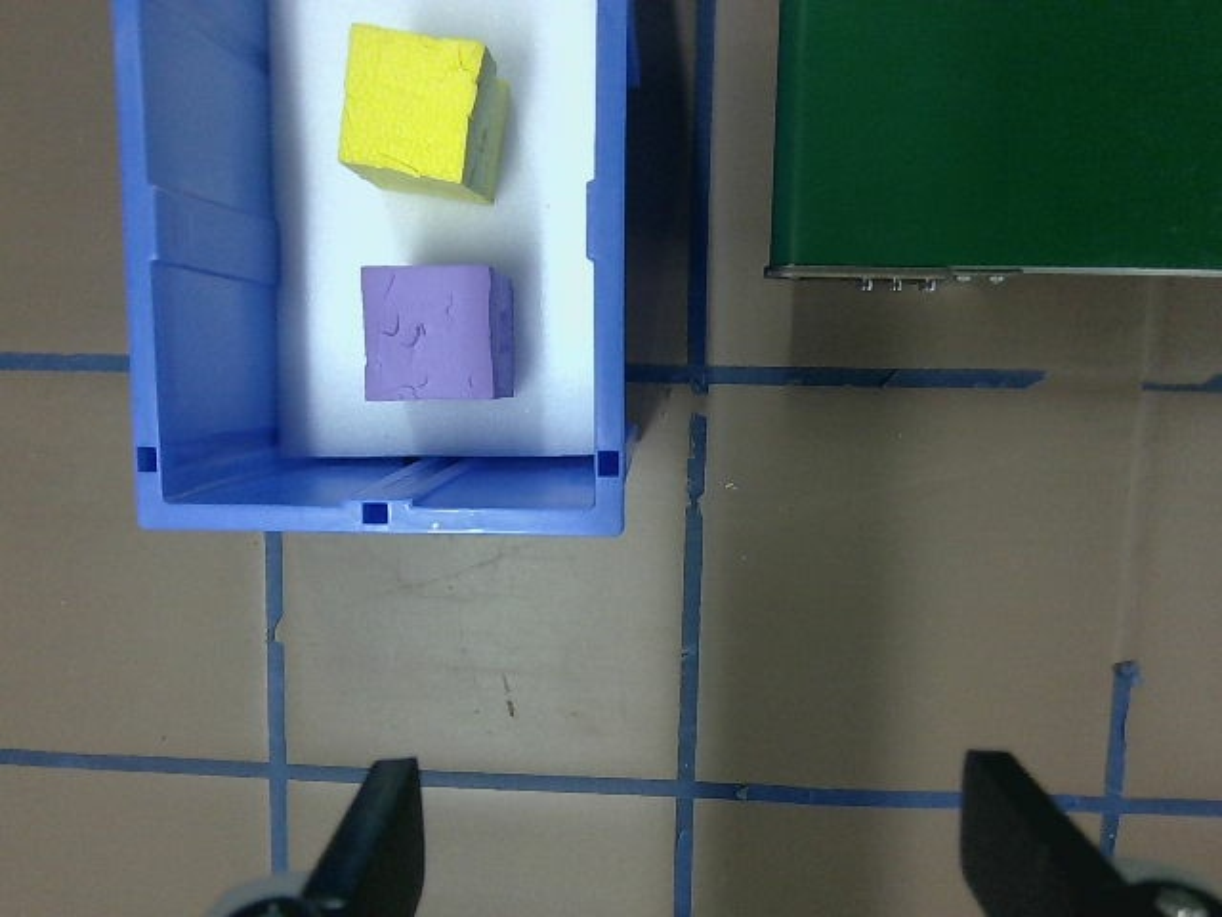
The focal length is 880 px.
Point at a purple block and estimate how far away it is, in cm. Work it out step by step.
Location: (438, 333)
Endpoints: (436, 266), (439, 400)
Size in pixels = sqrt((439 - 436)^2 + (400 - 266)^2) = 134 px
True size: about 5.9 cm
Depth = focal length * true size / size in pixels = 880 * 5.9 / 134 = 38.7 cm
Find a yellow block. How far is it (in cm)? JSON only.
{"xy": [419, 109], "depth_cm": 38.3}
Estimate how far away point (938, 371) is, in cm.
47.1
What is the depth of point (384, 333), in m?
0.40
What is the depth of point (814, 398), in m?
0.48
